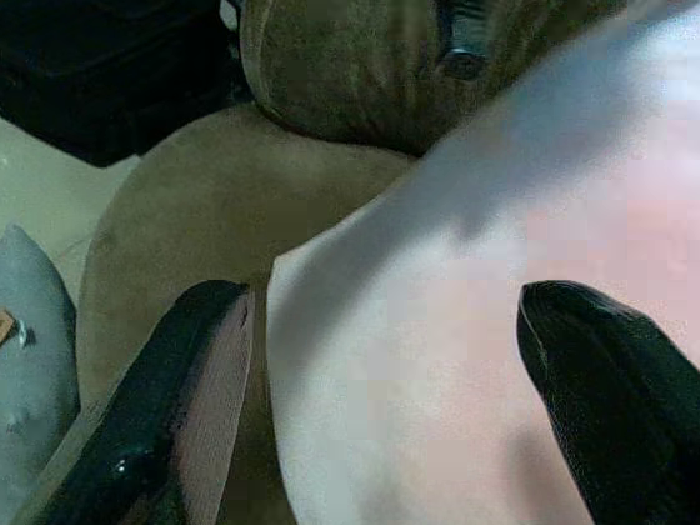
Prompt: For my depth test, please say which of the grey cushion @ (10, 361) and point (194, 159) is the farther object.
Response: point (194, 159)

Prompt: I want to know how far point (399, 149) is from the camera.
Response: about 672 millimeters

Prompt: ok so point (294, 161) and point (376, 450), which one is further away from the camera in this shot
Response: point (294, 161)

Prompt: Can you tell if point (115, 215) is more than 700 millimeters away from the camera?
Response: no

